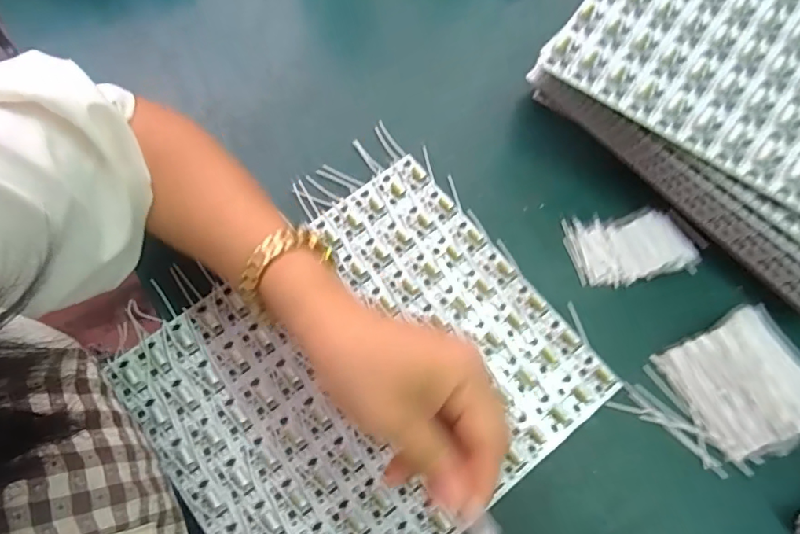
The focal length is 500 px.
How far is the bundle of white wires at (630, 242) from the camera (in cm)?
39.2
